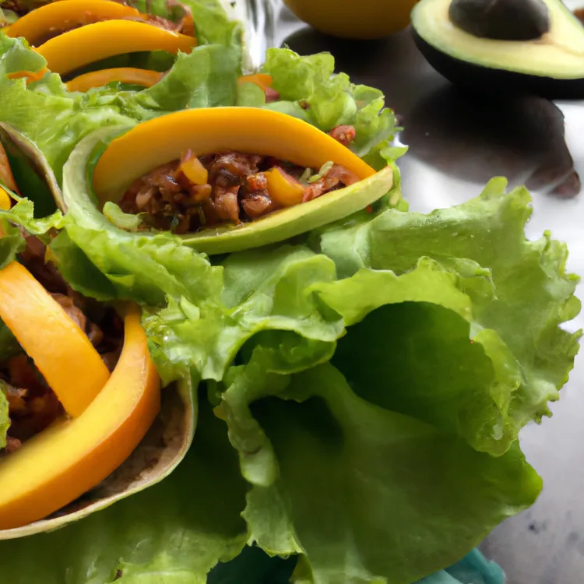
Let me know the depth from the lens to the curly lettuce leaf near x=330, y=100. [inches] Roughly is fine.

14in.

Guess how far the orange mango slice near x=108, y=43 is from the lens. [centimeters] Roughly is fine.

41cm.

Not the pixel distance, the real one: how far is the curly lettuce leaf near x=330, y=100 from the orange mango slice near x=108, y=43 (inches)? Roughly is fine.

4in.

